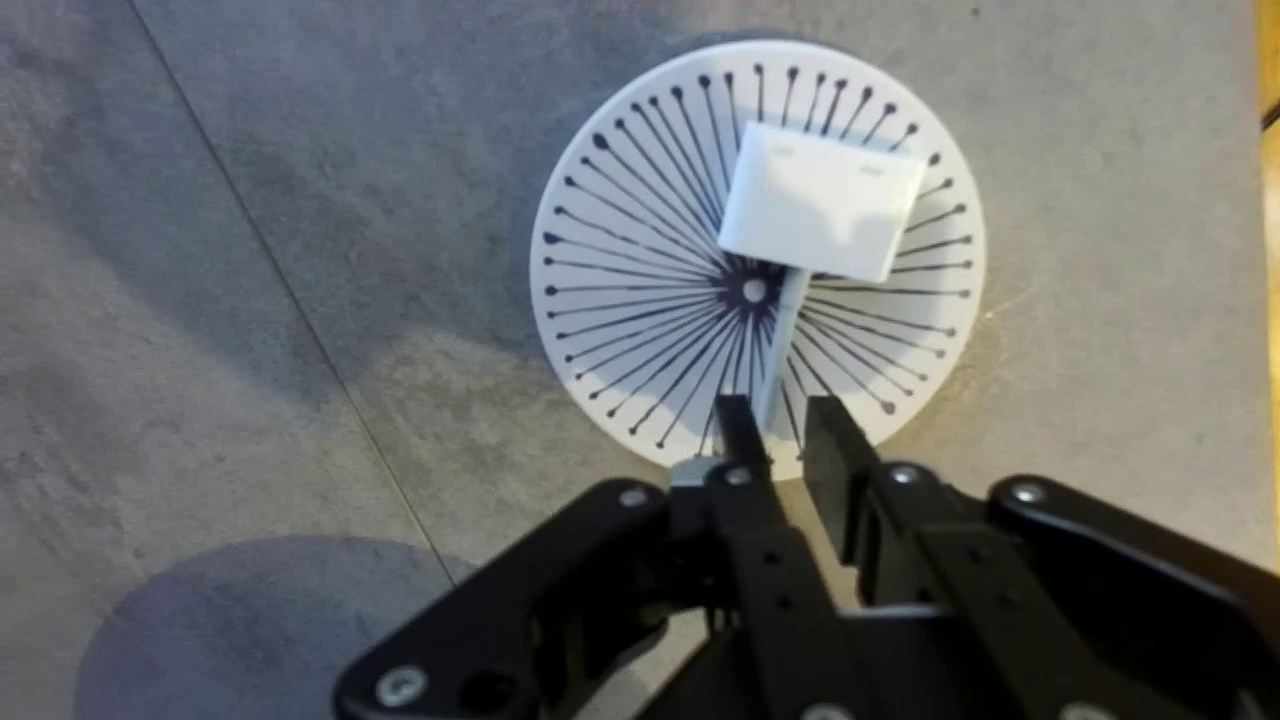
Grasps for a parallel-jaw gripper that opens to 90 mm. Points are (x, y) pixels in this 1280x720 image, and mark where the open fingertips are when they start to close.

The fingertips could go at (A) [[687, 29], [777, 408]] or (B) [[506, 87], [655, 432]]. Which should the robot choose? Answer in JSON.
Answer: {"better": "A", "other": "finger_hits_object"}

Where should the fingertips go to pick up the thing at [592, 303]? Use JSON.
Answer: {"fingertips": [[712, 21], [776, 408]]}

